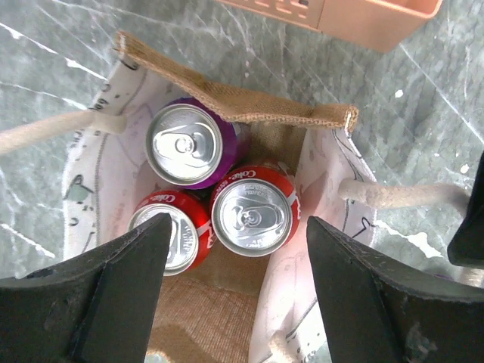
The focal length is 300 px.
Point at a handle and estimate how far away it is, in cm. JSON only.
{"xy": [17, 138], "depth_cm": 13.3}
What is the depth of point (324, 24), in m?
0.255
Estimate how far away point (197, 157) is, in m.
0.197
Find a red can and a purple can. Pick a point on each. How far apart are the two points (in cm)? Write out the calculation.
Red can: pixel (192, 240), depth ≈ 20.7 cm
Purple can: pixel (193, 147), depth ≈ 19.4 cm
Difference in the image plane ≈ 6.3 cm
Depth difference = 20.7 - 19.4 = 1.3 cm
Distance = √(difference in the image plane² + depth difference²) = √(6.3² + 1.3²) = 6.4 cm
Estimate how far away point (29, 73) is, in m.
0.327
